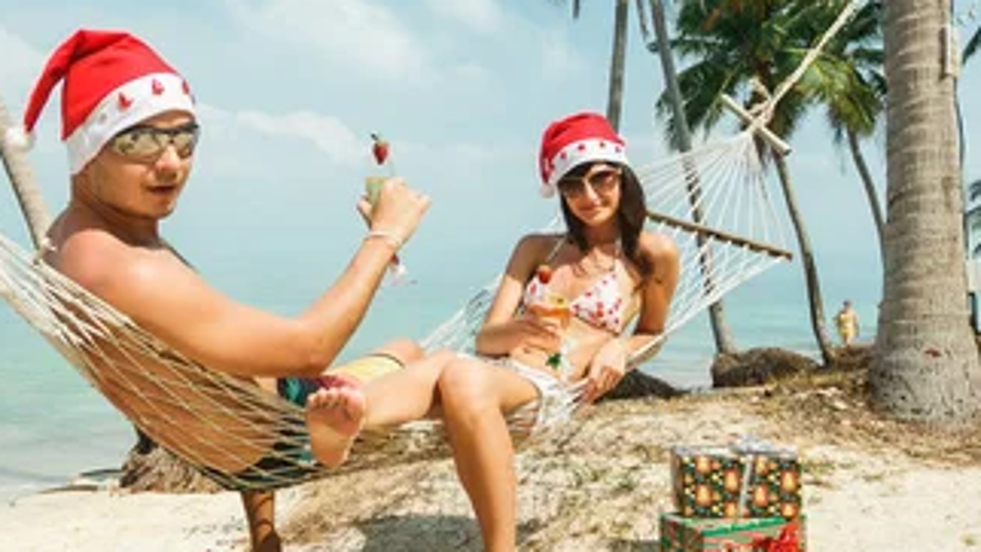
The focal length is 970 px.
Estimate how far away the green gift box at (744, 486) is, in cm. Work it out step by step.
Opposite edges: (670, 478), (802, 480)
Physical size ≈ 32.8 cm
Size in the image = √((802 − 670)² + (480 − 478)²) = 132 px
Distance = focal length × physical size ÷ size in the image = 970 × 32.8 ÷ 132 = 241.0 cm
